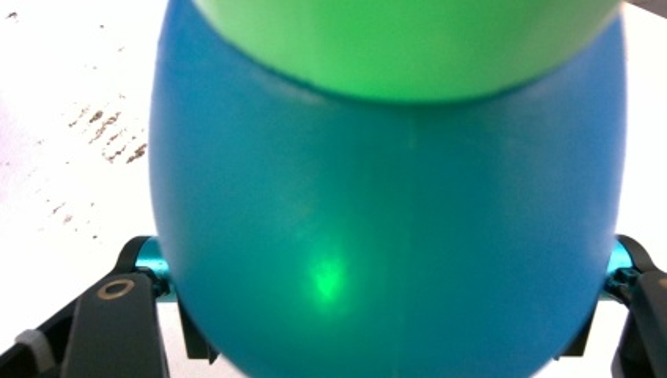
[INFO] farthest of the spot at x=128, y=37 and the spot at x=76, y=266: the spot at x=128, y=37
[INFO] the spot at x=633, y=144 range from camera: 216mm
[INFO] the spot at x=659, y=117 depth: 223mm
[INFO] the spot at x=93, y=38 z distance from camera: 257mm
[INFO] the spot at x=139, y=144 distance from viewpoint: 220mm
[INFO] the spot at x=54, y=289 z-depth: 186mm
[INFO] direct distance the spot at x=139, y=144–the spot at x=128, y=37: 98mm
